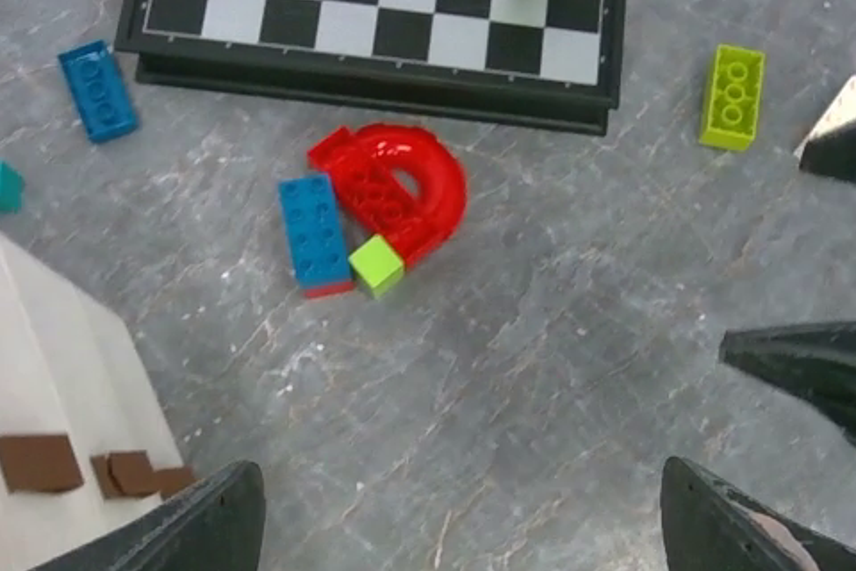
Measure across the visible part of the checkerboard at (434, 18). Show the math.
Actual size ≈ 29.4 cm
Endpoints: (141, 18), (609, 18)
Apparent size = 609 - 141 = 468 px
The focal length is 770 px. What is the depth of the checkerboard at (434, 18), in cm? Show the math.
Depth = focal length * actual size / apparent size = 770 * 29.4 / 468 = 48.4 cm
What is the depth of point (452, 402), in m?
0.479
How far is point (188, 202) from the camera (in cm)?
49.4
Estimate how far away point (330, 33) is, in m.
0.481
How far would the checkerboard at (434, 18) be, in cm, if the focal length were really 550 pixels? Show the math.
Depth = focal length * actual size / apparent size = 550 * 29.4 / 468 = 34.6 cm
